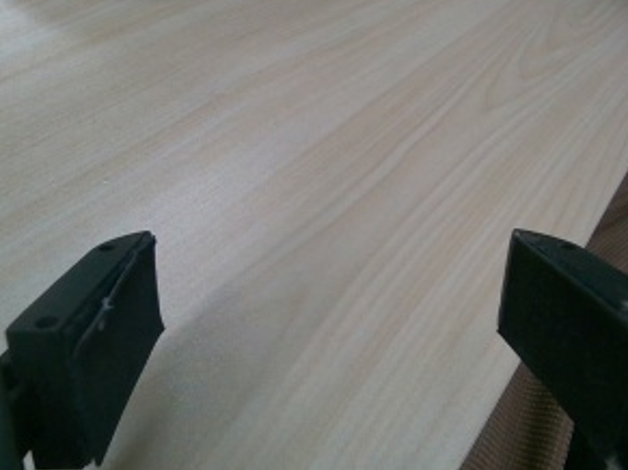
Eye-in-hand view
Hey, which is nearer the camera, the surface at x=501, y=259 or the surface at x=314, y=382?
(A) the surface at x=501, y=259
(B) the surface at x=314, y=382
B
In this image, which is closer: the surface at x=314, y=378 or the surface at x=195, y=139?
(A) the surface at x=195, y=139
(B) the surface at x=314, y=378
B
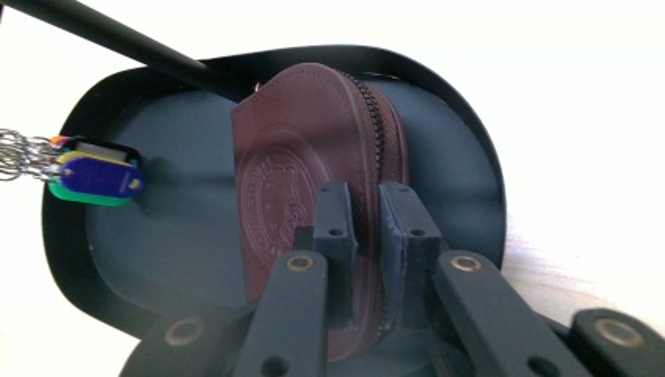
Hey, which is nearer the camera, the surface at x=265, y=153 or the surface at x=214, y=289?
(A) the surface at x=214, y=289
(B) the surface at x=265, y=153
B
In this image, which is closer: the surface at x=107, y=179 or the surface at x=316, y=150?
(A) the surface at x=316, y=150
(B) the surface at x=107, y=179
A
